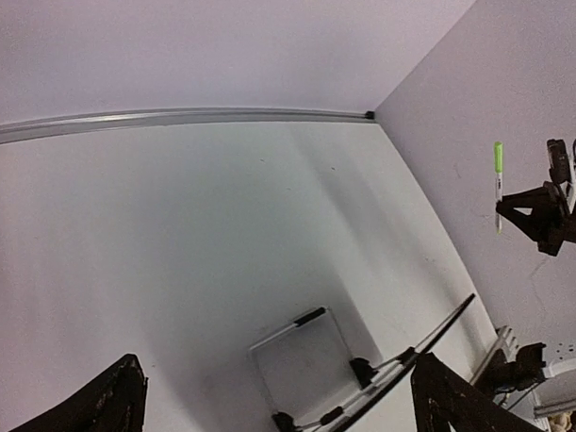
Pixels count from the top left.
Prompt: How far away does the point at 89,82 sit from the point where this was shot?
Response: I'd say 41.7 centimetres.

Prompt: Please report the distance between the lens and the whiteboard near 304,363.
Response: I'd say 43.1 centimetres.

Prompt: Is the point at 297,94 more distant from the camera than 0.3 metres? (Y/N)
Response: Y.

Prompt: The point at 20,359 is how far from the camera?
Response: It's roughly 25.3 centimetres from the lens.

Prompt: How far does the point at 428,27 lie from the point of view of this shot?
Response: Around 66.1 centimetres.

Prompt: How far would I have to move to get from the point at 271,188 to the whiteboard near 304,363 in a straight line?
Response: Just about 30.1 centimetres.

